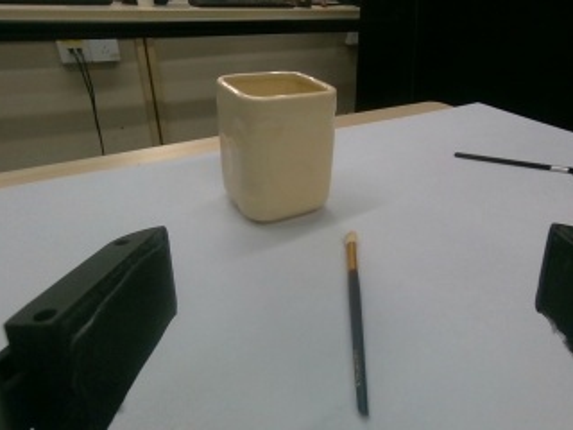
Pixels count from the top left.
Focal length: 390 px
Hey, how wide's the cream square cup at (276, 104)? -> About 9.5 cm, judging by the image.
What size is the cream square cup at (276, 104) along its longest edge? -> That's around 13.5 cm.
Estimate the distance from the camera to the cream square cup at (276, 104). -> I'd say 28.1 cm.
